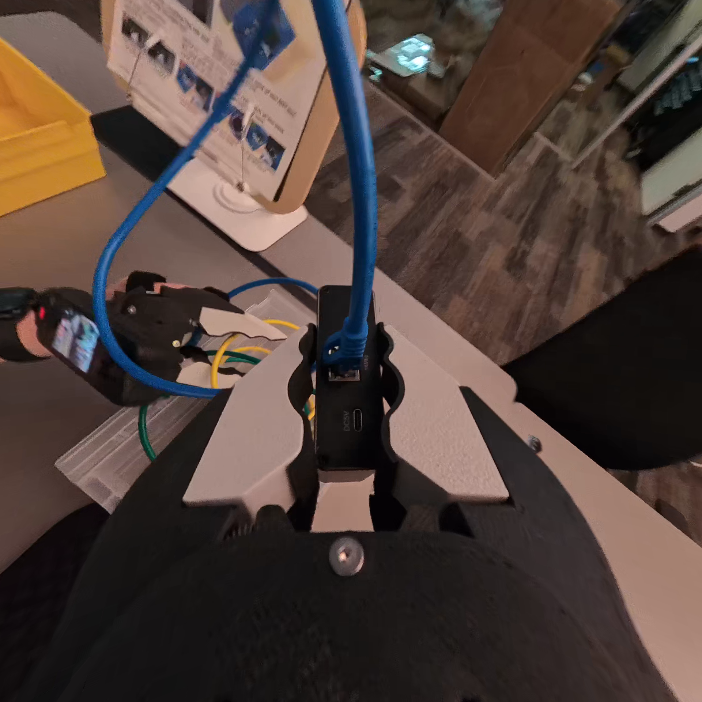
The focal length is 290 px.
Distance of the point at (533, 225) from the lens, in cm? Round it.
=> 226 cm
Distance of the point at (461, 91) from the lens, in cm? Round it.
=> 208 cm
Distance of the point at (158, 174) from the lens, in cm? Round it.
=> 53 cm
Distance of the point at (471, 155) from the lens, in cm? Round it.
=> 230 cm
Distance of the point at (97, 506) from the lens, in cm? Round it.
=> 32 cm
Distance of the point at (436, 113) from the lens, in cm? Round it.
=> 229 cm
